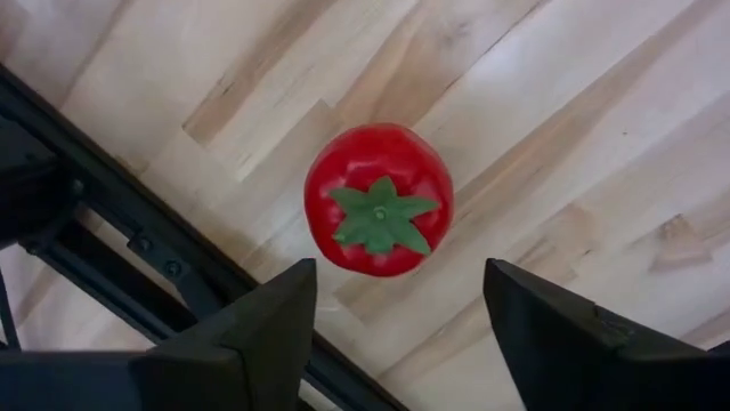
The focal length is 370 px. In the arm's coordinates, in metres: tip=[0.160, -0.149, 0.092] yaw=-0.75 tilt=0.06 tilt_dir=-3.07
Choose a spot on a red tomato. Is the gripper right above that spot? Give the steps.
Red tomato: pixel (379, 190)
Going straight down, the gripper lands at: (398, 216)
Error right in the image: about -0.007 m
Error up in the image: about 0.011 m
Image right, in the arm's axes = (cos(yaw), sin(yaw)) = (cos(-0.75), sin(-0.75)) = (0.732, -0.682)
Image up, in the arm's axes = (-sin(yaw), cos(yaw)) = (0.682, 0.732)
Move = error right * image right + error up * image up = -0.007 * (0.732, -0.682) + 0.011 * (0.682, 0.732) = (0.002, 0.013) m
New position = tip + move = (0.160, -0.149) + (0.002, 0.013) = (0.162, -0.136) m
Distance to move = sqrt(0.002^2 + 0.013^2) = 0.013 m
Lined up (within 0.02 m)? 0.013 < 0.02, so yes
